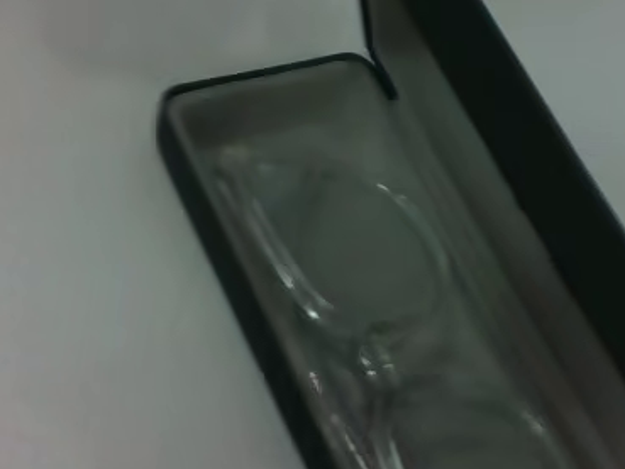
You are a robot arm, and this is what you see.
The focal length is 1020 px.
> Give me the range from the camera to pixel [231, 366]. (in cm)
24.0
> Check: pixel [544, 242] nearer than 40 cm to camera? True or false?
True.
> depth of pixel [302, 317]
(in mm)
235
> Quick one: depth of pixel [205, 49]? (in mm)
287
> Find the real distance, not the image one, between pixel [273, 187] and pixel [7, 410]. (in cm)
7.9
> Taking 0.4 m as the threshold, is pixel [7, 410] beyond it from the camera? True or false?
False.
